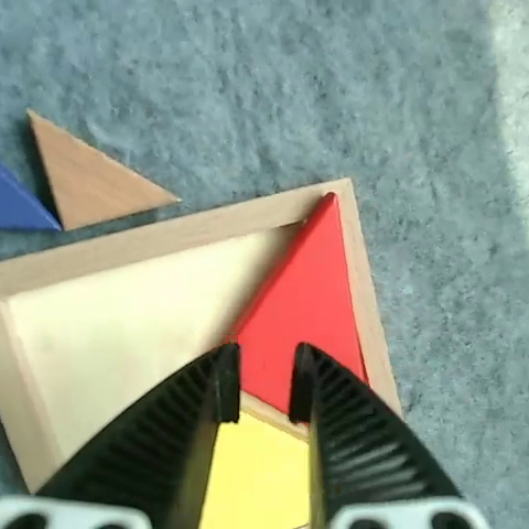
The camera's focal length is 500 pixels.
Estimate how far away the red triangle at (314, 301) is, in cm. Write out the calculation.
True size ≈ 3.5 cm
Edges: (246, 313), (351, 296)
Apparent size = √((351 - 246)² + (313 - 296)²) = 106 px
Depth = focal length · true size / apparent size = 500 · 3.5 / 106 = 16.5 cm
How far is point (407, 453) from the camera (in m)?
0.089
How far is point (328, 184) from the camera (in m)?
0.162
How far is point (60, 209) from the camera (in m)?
0.141
